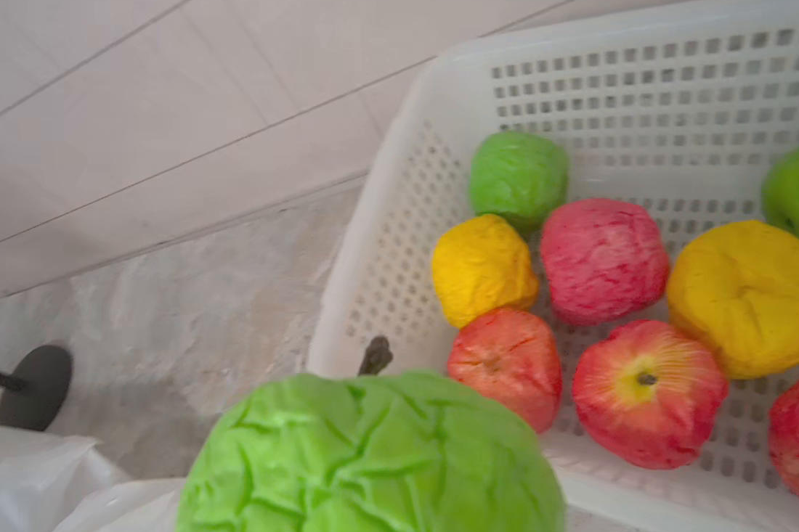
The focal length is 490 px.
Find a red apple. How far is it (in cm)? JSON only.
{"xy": [648, 377], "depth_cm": 24.6}
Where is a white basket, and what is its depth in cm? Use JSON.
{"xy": [672, 96], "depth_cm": 31.2}
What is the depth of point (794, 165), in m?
0.266
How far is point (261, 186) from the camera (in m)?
0.547
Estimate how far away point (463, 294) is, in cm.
32.2
